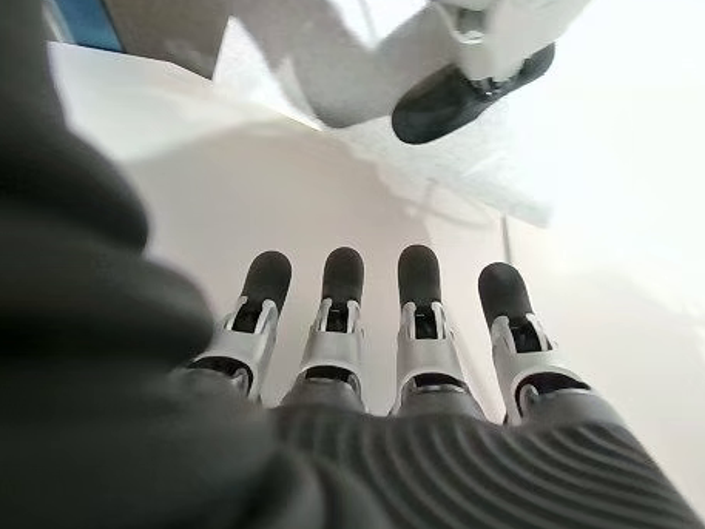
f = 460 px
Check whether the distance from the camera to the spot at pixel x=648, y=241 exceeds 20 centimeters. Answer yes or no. yes
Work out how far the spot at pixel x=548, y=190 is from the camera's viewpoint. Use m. 0.511 meters
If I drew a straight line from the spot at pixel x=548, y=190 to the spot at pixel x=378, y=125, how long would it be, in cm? 20.5 centimeters
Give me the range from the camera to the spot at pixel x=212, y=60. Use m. 0.569 meters
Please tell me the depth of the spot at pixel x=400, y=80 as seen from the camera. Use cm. 52.9 centimeters
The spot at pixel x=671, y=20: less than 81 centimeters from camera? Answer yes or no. yes
